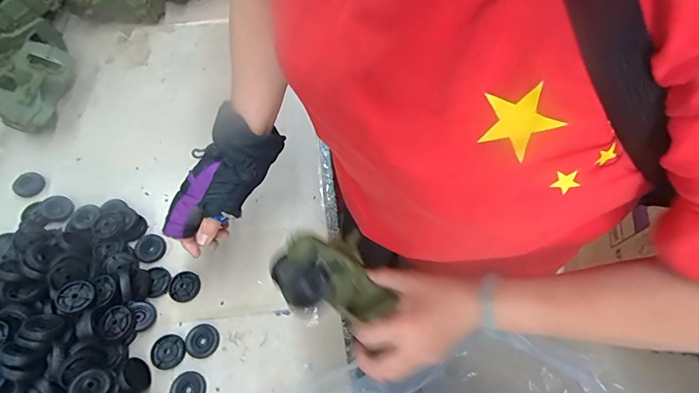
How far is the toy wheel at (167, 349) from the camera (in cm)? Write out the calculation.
Edges: (167, 334), (167, 369)
Real span ~ 4.9 cm
Span in pixels = 369 - 334 = 35 px
Focal length ~ 390 px
Depth = focal length * real span / span in pixels = 390 * 4.9 / 35 = 54.6 cm
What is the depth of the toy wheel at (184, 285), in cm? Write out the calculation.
Edges: (168, 287), (200, 287)
Real span ~ 4.7 cm
Span in pixels = 200 - 168 = 32 px
Depth = focal length * real span / span in pixels = 390 * 4.7 / 32 = 57.3 cm
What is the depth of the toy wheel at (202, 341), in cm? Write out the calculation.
Edges: (202, 323), (202, 358)
Real span ~ 4.8 cm
Span in pixels = 358 - 323 = 35 px
Depth = focal length * real span / span in pixels = 390 * 4.8 / 35 = 53.5 cm
